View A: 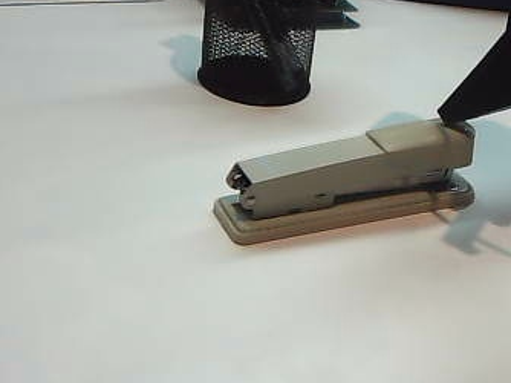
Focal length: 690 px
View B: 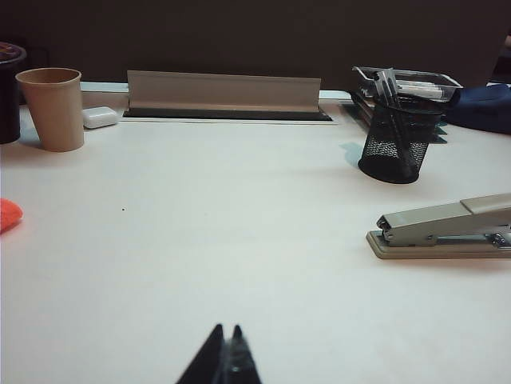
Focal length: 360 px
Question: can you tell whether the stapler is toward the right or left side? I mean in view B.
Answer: right

